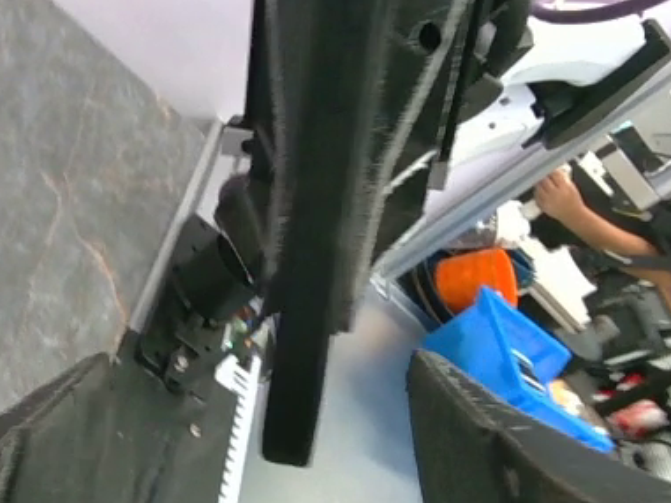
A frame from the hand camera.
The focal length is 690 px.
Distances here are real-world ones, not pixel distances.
I'd like to know the distance between the point at (127, 329) and the point at (405, 173).
14.1 inches.
What distance is the point at (405, 173) from the camera at?
8.4 inches.
How far back from the lens is the point at (62, 366)?
17.5 inches.
What depth would a depth sensor at the camera report for the point at (127, 329)?
20.2 inches.
Between the point at (612, 410) and the point at (134, 424), what's closest to the camera?
The point at (134, 424).
